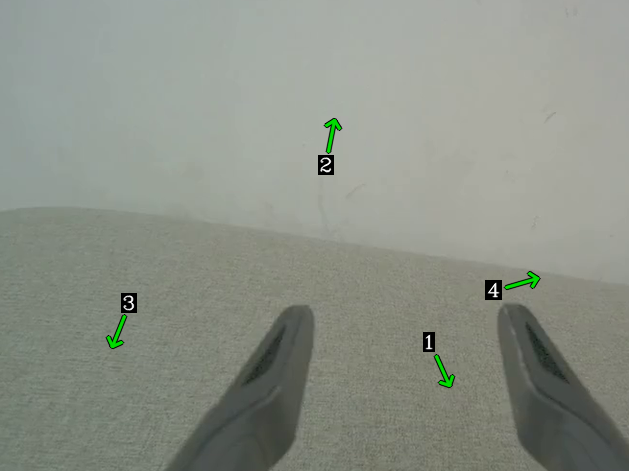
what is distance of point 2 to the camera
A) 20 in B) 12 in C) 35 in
A) 20 in
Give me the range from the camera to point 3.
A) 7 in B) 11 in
B) 11 in
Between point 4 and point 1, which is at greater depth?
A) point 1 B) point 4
B) point 4
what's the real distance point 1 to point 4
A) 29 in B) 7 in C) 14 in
B) 7 in
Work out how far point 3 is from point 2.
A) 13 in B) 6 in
A) 13 in
